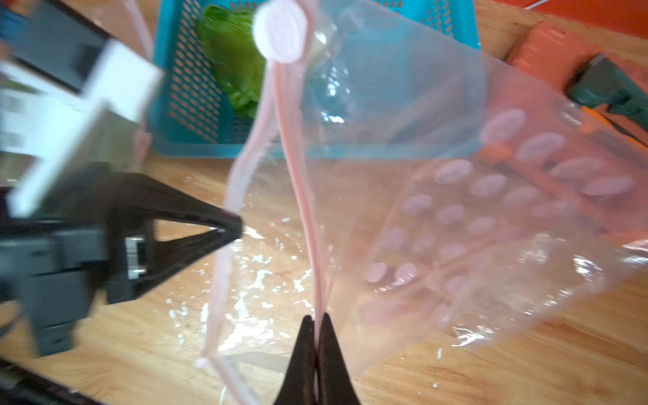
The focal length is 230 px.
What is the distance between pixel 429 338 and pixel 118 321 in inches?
16.01

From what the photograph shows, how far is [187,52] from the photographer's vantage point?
29.2cm

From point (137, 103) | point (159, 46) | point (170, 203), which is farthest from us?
point (159, 46)

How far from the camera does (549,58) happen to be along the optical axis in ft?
0.98

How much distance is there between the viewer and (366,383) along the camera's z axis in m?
0.28

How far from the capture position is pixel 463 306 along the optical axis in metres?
0.29

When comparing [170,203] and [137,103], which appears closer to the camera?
[137,103]

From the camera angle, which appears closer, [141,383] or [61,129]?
[61,129]

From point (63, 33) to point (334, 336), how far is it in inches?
7.26

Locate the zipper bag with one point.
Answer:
(421, 210)

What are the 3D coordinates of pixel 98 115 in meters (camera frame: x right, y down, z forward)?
(-0.121, -0.042, 0.125)

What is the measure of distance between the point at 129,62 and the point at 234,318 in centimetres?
27.7

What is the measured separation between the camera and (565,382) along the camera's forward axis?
275mm

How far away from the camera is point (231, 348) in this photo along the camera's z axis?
29.1cm

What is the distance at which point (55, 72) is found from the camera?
11.4cm

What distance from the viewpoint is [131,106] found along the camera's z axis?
13.4 centimetres

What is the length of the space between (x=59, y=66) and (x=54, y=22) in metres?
0.02

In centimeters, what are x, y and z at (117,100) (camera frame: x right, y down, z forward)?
(-11.5, -5.2, 13.0)
